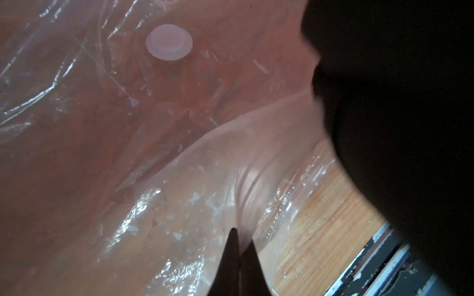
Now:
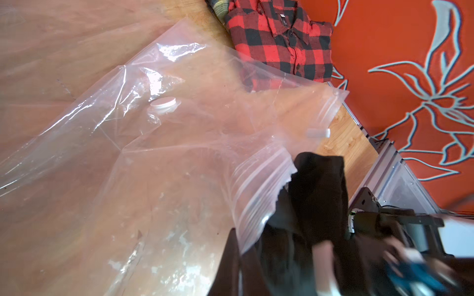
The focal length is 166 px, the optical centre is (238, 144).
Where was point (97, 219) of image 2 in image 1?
[106, 175]
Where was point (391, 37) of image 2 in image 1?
out of view
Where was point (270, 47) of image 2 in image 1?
out of view
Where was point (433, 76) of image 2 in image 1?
out of view
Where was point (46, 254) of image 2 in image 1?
[53, 212]
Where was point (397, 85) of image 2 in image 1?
out of view
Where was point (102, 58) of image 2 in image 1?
out of view
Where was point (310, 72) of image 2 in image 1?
out of view
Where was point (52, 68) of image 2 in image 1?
out of view
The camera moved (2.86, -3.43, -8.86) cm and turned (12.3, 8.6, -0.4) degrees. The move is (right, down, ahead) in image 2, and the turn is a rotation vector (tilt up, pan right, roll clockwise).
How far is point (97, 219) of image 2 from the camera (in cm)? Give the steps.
Same point in image 1: (106, 175)
Lens distortion: small
With the camera's turn undone = (106, 175) rotated by (-12.3, -8.6, 0.4) degrees = (46, 221)
Parallax in x = 46 - 97 = -51 px
Pixels from centre = 46 - 238 = -192 px
Depth = (focal length * move right - pixels from centre * move ahead) / parallax = (166 * 2.86 - (-192) * (-8.86)) / (-51) = (474.76 - 1701.12) / (-51) = -1226.36 / (-51) = 24.0 cm
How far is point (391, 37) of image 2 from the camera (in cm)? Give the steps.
Same point in image 1: out of view, so can't triangulate
Depth ~ 42.4 cm
